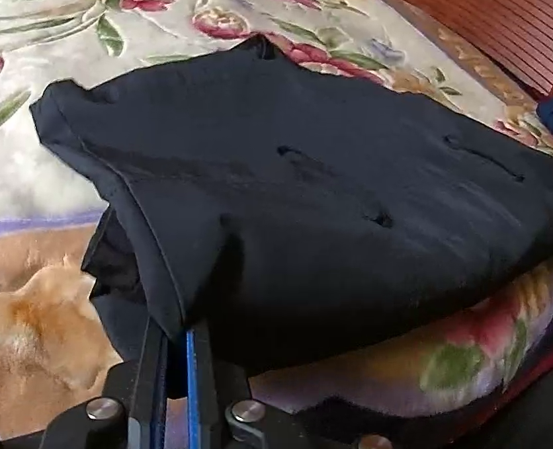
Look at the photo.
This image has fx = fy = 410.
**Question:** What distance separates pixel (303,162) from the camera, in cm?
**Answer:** around 23.4 cm

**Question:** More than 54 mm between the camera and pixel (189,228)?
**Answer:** yes

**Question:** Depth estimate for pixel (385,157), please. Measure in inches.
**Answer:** around 10.1 in

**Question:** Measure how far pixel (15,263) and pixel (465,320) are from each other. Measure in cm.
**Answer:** around 27.6 cm

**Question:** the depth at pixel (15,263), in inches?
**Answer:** around 7.2 in

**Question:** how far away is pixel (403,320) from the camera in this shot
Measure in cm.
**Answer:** around 17.7 cm

